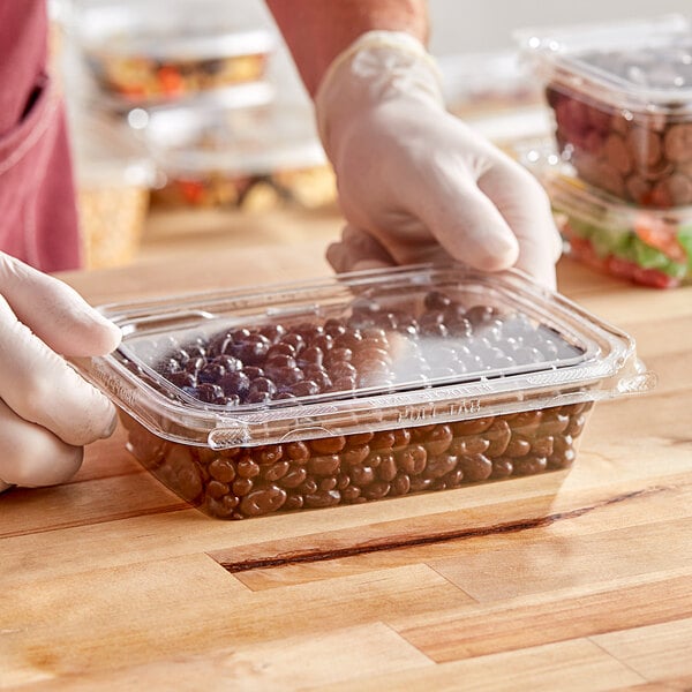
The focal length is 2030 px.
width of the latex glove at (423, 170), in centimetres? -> 8.1 centimetres
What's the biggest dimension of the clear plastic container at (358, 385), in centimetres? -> 19.2 centimetres
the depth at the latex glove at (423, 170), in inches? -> 32.3 inches
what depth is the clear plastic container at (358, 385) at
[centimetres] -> 68.1 centimetres
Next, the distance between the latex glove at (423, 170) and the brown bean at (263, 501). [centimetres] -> 19.4 centimetres
